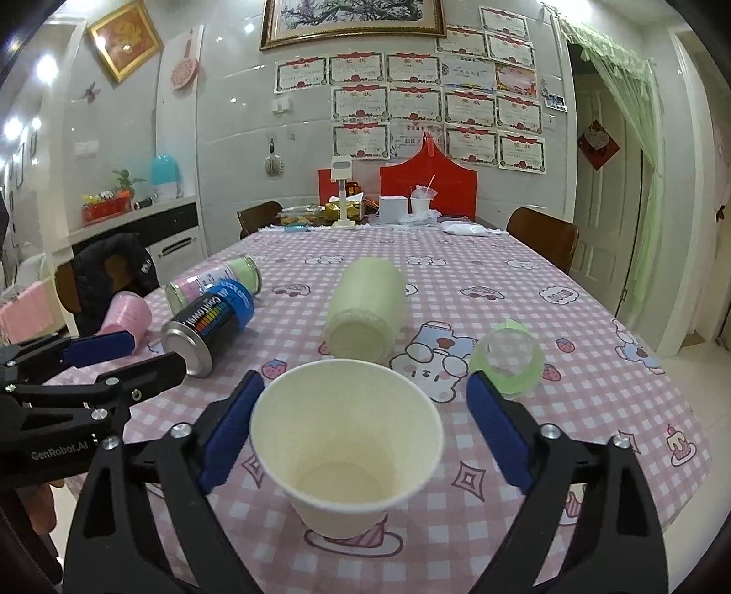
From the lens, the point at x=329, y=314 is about 25.2 cm away.
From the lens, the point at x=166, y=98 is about 105.9 cm away.
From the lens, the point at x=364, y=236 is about 73.6 cm away.
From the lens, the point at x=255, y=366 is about 26.1 cm away.
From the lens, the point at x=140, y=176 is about 114.5 cm away.
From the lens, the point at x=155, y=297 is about 41.3 cm away.
